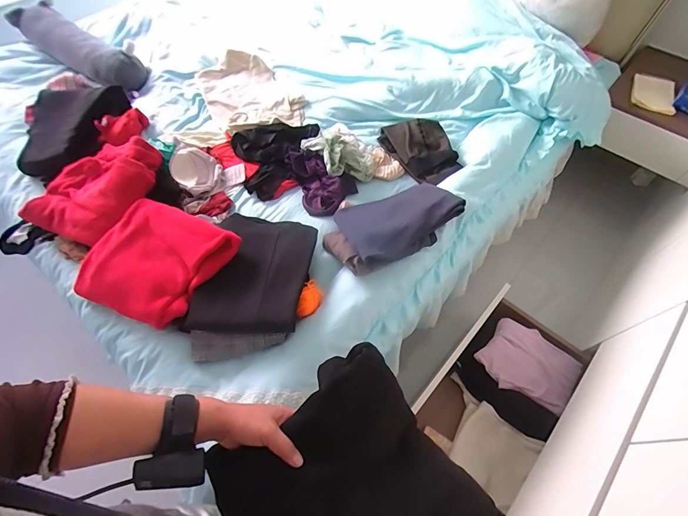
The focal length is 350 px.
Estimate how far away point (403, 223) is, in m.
0.885
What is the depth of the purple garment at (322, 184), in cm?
102.6
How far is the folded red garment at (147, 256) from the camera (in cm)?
80.6
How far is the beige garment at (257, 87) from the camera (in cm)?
120.9
